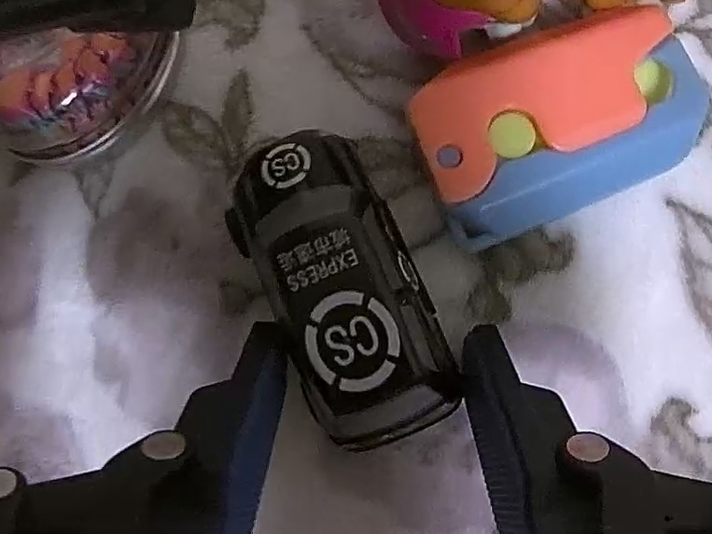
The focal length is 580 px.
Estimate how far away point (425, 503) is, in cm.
11.9
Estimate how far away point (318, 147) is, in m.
0.13
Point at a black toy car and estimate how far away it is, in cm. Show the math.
Position in the image: (344, 289)
Endpoints: (273, 142), (407, 434)
Size in pixels = sqrt((407 - 273)^2 + (434 - 142)^2) = 321 px
Real size ≈ 6.9 cm
Distance from the camera = focal length * real size / size in pixels = 580 * 6.9 / 321 = 12.5 cm
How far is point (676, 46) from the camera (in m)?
0.12
